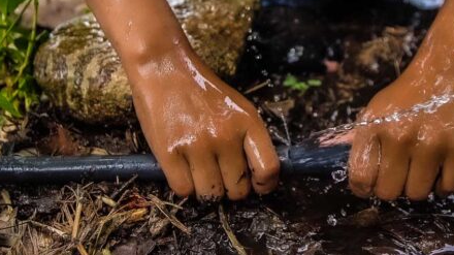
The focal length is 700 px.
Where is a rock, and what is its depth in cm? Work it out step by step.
Position in the image: (99, 63)
Edge pixels: (42, 88), (259, 4)
Span in pixels = √((259 − 42)² + (88 − 4)²) = 233 px
Physical span ≈ 18.6 cm
Distance = focal length × physical span ÷ span in pixels = 700 × 18.6 ÷ 233 = 55.9 cm
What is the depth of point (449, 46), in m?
0.466
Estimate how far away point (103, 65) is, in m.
0.531
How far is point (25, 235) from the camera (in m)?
0.440
